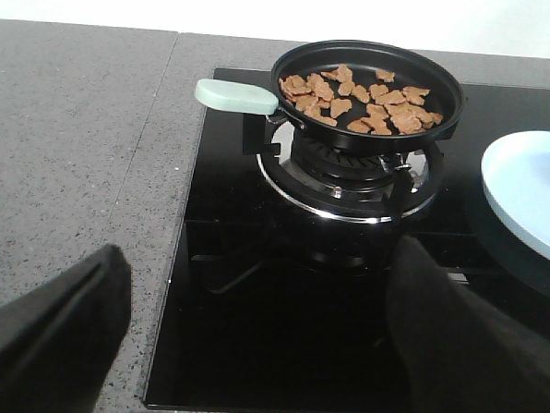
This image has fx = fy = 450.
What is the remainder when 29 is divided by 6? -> The remainder is 5, since 6 multiplied by 4 equals 24.
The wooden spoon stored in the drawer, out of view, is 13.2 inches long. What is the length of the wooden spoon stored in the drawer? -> 13.2 inches.
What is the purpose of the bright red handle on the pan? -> The handle is pale green, not red; it is for holding the pan.
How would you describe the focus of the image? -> The pan and hob are reasonably sharp, whereas the dark shapes in the lower foreground are blurred.
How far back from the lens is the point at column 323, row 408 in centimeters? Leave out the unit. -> 27.9
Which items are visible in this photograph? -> The photograph shows a pan containing brown pieces, a black glass hob with a burner, part of a pale round object, a speckled grey countertop and two blurred dark gripper fingers.
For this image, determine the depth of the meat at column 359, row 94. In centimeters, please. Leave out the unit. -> 40.7
